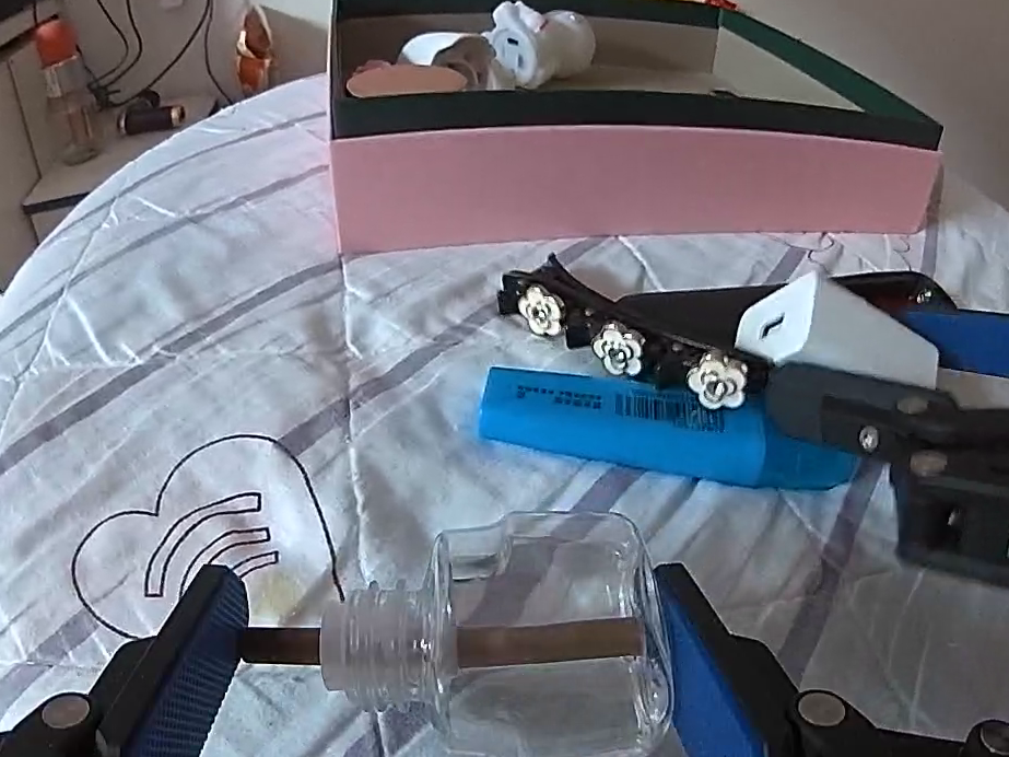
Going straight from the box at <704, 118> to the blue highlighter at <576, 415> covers 140 mm.
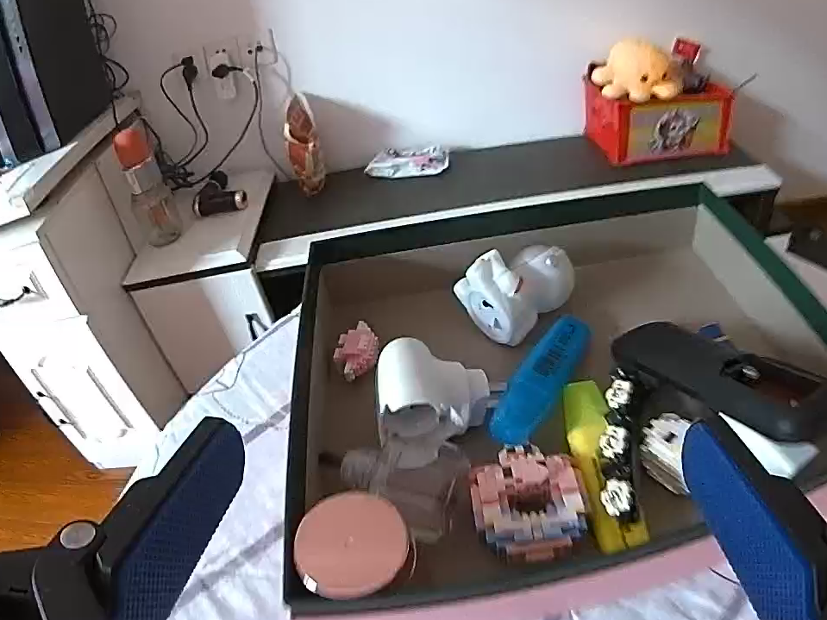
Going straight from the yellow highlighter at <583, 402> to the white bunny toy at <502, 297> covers 76 mm.
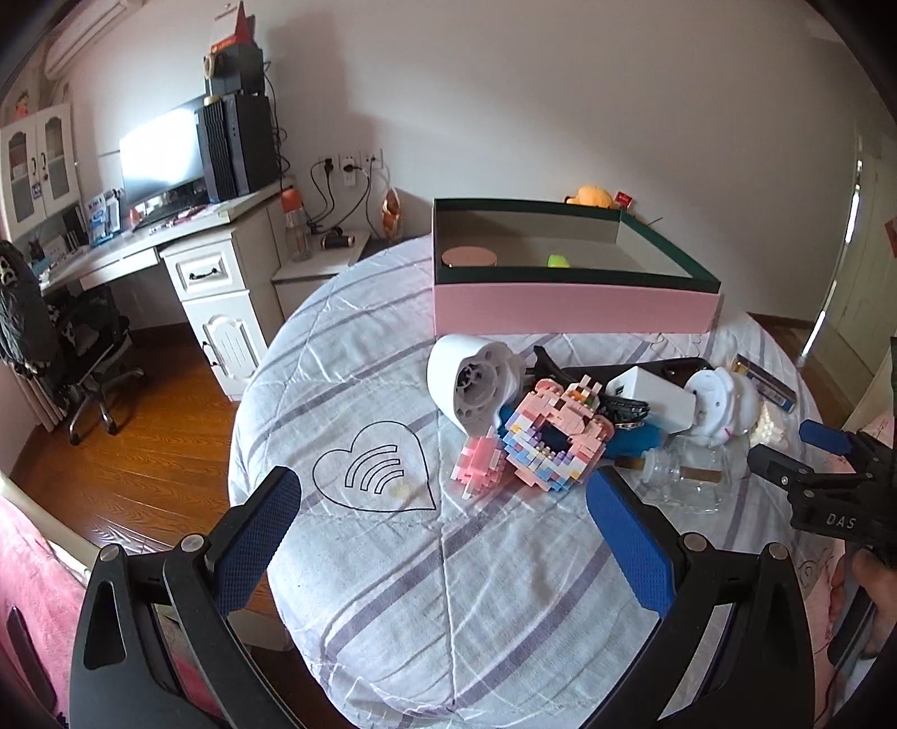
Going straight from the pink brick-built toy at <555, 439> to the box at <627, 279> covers 167 mm.
